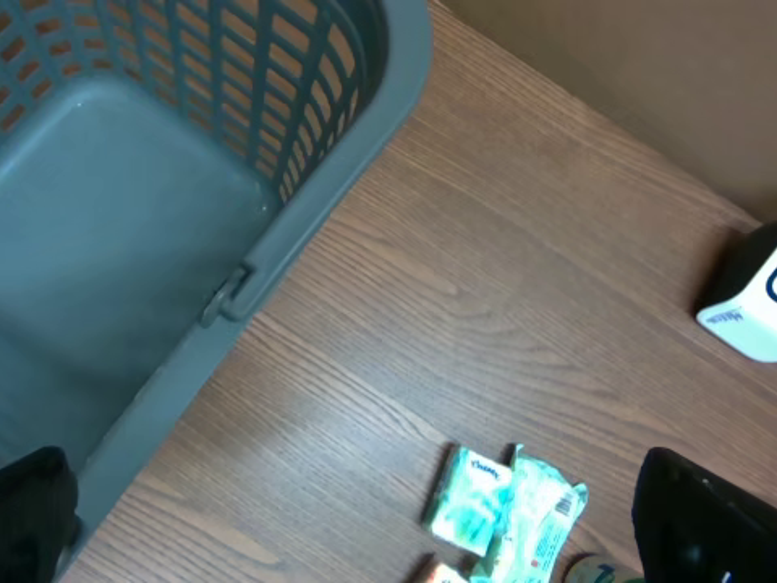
How far do the arm's fingertips sit from the dark plastic basket at (91, 156)?
[1] 85 centimeters
[2] 22 centimeters
[3] 43 centimeters
[4] 166 centimeters
[3] 43 centimeters

